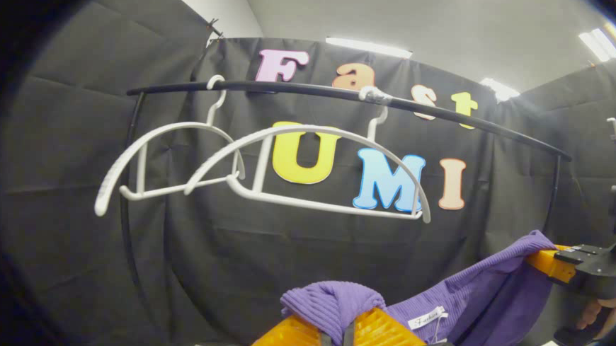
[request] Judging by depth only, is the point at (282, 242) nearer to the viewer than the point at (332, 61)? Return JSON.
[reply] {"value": true}
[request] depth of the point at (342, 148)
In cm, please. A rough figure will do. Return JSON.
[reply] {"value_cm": 120}
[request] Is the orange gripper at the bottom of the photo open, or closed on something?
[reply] It looks closed on the purple knitted fabric.
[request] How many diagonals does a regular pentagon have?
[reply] Five diagonals
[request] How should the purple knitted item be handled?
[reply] Hold it gently and avoid pulling hard, so the knit does not stretch or snag.
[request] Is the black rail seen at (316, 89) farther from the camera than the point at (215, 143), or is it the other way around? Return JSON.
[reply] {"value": "point at (215, 143)"}
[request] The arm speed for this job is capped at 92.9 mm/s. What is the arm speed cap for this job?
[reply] The arm speed is capped at 92.9 mm/s.
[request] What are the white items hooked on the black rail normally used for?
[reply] Hanging up clothes
